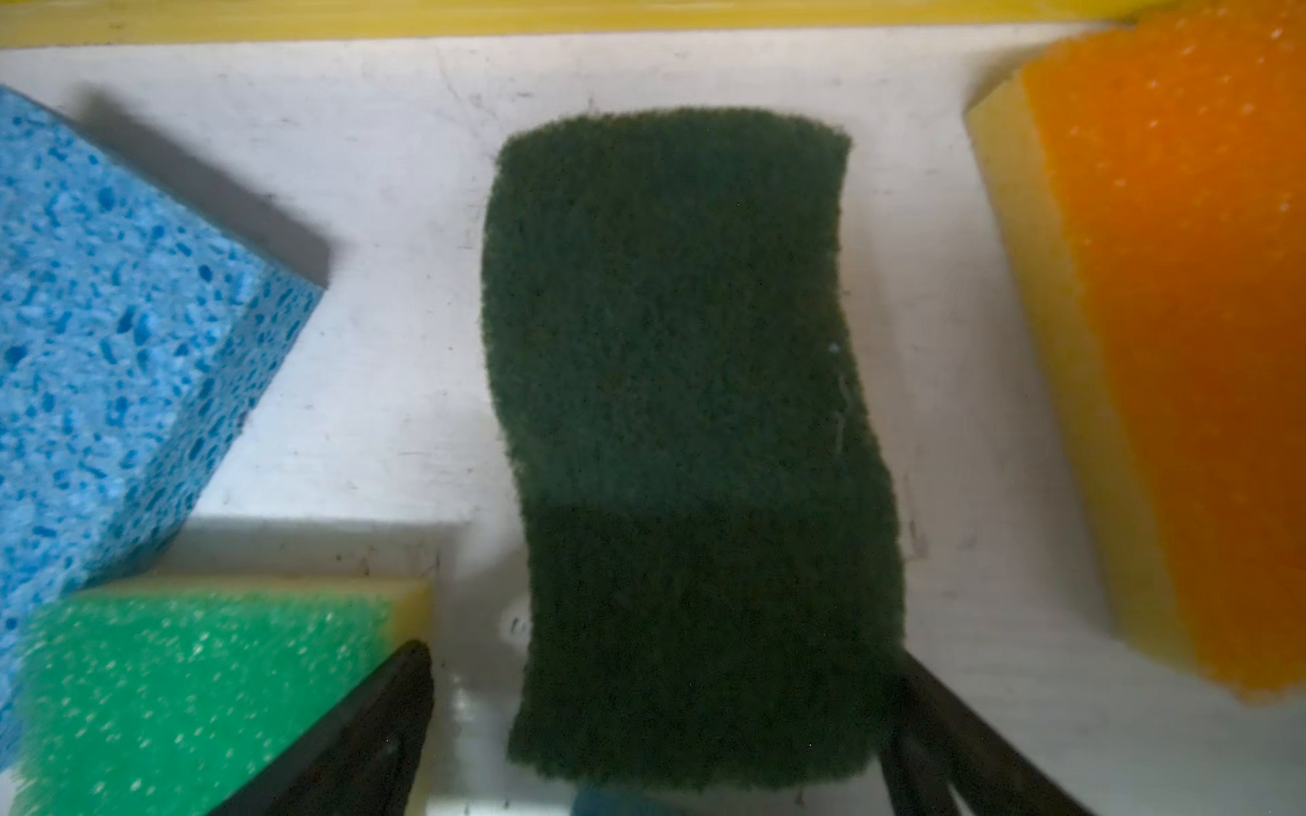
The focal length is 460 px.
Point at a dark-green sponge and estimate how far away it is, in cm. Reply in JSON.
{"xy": [705, 488], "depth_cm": 7.9}
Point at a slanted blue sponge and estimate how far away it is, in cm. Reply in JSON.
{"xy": [152, 321], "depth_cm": 9.4}
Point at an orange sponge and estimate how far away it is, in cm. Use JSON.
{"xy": [1140, 143], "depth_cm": 8.2}
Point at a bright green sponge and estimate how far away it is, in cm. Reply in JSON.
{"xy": [179, 675], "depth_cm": 8.5}
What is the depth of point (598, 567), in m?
0.080
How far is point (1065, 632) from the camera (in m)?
0.095
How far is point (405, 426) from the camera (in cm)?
10.6
